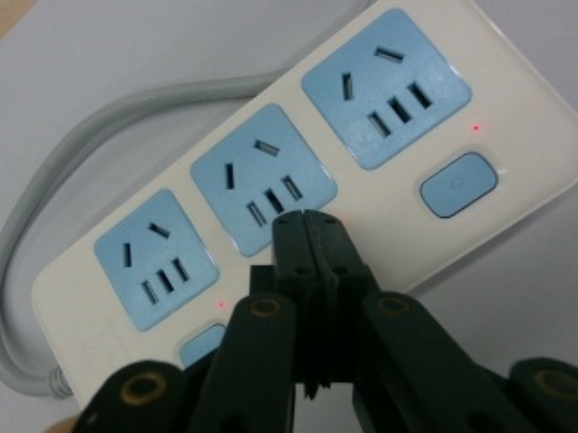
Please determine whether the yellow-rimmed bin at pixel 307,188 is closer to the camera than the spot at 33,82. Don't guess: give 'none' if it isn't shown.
none

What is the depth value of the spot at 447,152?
10.4 centimeters.

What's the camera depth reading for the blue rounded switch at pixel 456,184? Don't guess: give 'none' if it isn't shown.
About 10.3 centimeters.

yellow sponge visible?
No.

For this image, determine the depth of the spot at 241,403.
Roughly 5.0 centimeters from the viewpoint.

